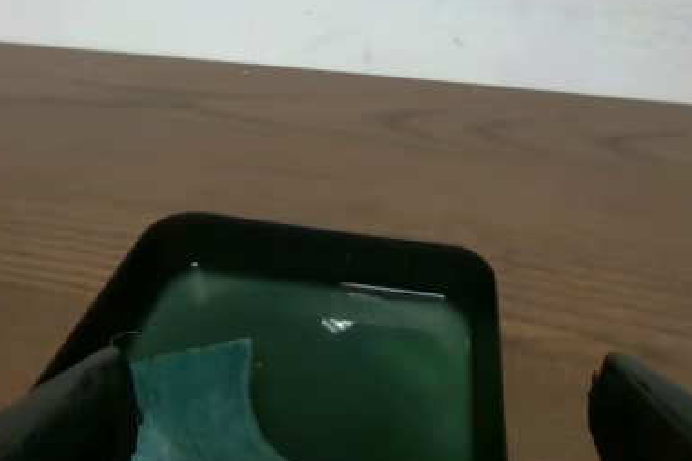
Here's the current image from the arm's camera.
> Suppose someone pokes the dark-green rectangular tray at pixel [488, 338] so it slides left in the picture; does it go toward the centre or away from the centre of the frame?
Toward the centre.
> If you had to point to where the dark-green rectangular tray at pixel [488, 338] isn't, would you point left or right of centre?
Left.
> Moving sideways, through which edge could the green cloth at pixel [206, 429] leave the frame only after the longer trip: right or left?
Right.
